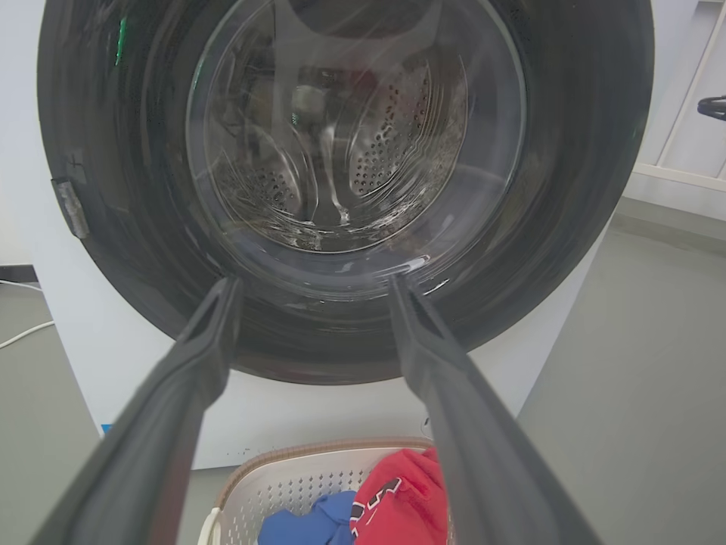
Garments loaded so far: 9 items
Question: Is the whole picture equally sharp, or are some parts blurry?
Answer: The gripper fingers close to the camera look a bit soft, while the scene behind them is fairly clear.

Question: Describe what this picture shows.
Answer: Two gripper fingers reach toward the front of a white washing machine with a dark-rimmed door, and a light basket holding red and blue cloth sits below it.

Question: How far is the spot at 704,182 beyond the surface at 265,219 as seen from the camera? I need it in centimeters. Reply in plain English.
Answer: Looks like 109.6cm.

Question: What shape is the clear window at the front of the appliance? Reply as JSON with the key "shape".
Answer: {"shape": "round"}

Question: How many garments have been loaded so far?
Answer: 9 items

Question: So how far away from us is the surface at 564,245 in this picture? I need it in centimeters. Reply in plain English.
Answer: Depth: 38.4cm.

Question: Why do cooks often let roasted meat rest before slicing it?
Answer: Resting helps the meat hold on to its juices when it is cut.

